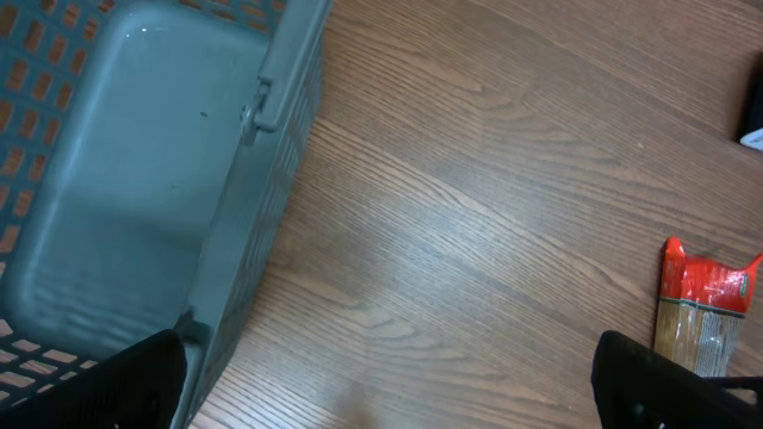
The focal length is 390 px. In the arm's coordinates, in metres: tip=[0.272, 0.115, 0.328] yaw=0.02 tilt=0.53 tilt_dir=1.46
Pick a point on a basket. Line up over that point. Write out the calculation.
Basket: pixel (160, 91)
Where the gripper would land: (358, 265)
Offset right in the picture ≈ -0.215 m
Offset up in the picture ≈ 0.185 m
Picture right, in the arm's axes = (cos(yaw), sin(yaw)) = (cos(0.02), sin(0.02)) = (1.000, 0.020)
Picture up, in the arm's axes = (-sin(yaw), cos(yaw)) = (-0.020, 1.000)
Move = offset right × picture right + offset up × picture up = -0.215 × (1.000, 0.020) + 0.185 × (-0.020, 1.000) = (-0.219, 0.181) m
Goal = tip + move = (0.272, 0.115) + (-0.219, 0.181) = (0.053, 0.296) m
Length of the move = √((-0.219)² + 0.181²) = 0.284 m
Lined up already (within 0.02 m)? 0.284 ≥ 0.02, so no
